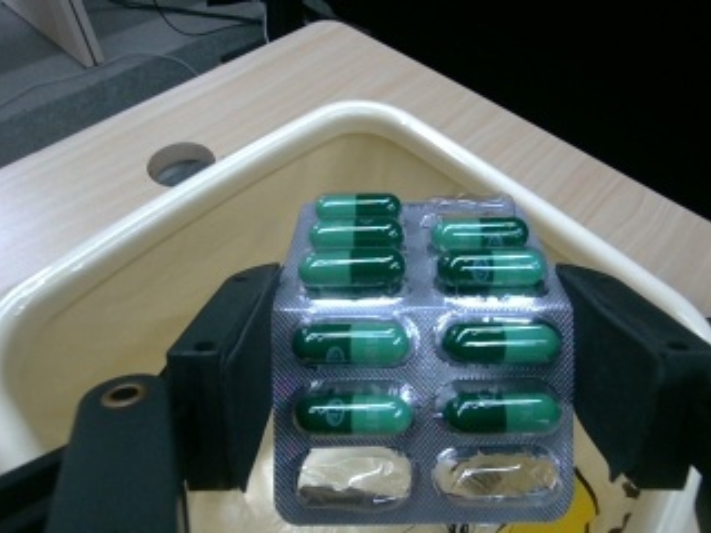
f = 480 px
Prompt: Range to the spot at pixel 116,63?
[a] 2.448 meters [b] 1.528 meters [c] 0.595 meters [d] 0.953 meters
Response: b

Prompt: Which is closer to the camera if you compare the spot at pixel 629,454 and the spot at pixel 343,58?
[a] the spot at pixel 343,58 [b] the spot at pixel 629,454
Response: b

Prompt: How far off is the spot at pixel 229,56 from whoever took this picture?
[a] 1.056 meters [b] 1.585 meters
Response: b

